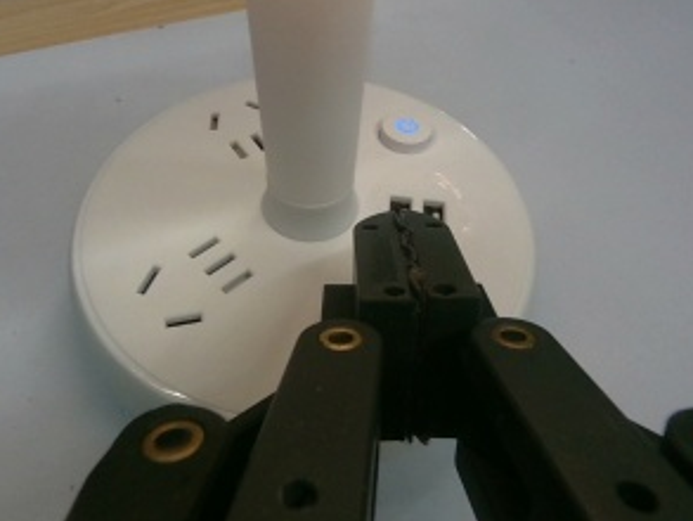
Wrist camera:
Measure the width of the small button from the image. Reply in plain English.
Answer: The small button measures 0.6 inches across.
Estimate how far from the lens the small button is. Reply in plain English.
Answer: The image puts the small button at a depth of 5.8 inches.
